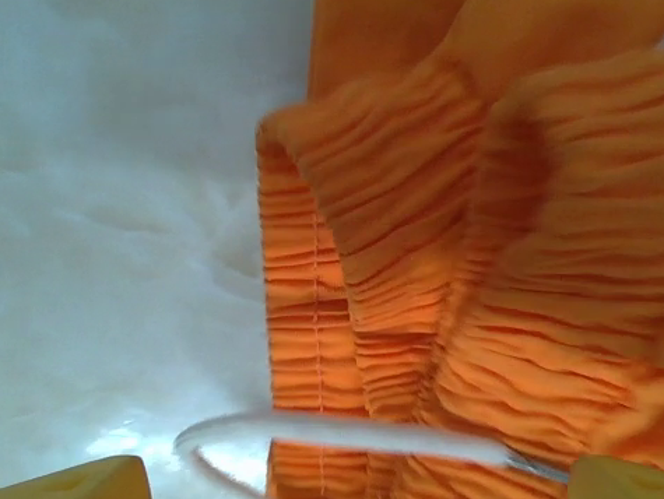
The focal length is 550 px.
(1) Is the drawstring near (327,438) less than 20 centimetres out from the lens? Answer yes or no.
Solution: Yes
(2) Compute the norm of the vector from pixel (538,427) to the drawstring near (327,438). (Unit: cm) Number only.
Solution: 4.7
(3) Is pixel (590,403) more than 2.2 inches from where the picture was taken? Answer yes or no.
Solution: Yes
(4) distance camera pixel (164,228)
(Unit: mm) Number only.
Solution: 157
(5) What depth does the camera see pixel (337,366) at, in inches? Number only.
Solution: 5.7
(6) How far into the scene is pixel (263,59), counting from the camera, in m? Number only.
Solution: 0.146
